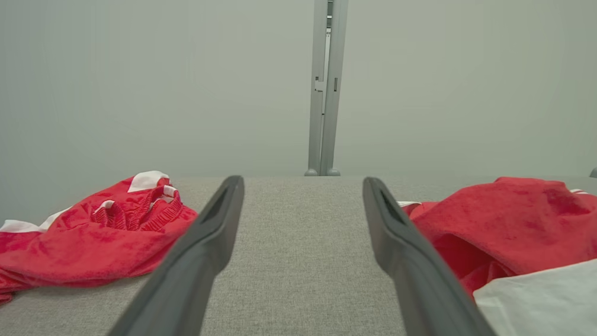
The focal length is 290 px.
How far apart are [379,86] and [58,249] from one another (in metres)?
0.743

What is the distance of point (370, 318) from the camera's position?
249 millimetres

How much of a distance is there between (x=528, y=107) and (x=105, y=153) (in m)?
1.216

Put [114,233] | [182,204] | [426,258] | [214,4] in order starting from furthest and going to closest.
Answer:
1. [214,4]
2. [182,204]
3. [114,233]
4. [426,258]

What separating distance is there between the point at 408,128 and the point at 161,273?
33.67 inches

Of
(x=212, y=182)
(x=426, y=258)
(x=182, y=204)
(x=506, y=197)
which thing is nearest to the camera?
(x=426, y=258)

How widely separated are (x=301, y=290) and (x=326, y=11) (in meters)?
0.652

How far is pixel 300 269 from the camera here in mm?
299

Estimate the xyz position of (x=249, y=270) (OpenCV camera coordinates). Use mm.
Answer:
(-50, 106, 294)

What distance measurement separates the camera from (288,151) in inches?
32.48

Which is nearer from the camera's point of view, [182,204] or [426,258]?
[426,258]

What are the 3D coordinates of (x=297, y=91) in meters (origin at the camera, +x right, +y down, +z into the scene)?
(-0.004, -0.201, 0.761)

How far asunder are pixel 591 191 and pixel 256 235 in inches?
24.00

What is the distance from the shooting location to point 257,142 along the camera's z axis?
804 millimetres

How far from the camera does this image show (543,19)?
0.749 meters

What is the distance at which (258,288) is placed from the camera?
27.6cm

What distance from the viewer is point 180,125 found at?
0.761m

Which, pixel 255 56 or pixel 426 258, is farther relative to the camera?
pixel 255 56

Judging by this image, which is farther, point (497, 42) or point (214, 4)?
point (497, 42)

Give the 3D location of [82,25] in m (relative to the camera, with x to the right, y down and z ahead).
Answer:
(-0.500, -0.332, 0.643)

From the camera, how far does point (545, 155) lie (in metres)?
0.918

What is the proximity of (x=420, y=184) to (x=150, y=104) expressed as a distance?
0.663m

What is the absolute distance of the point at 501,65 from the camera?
2.583ft
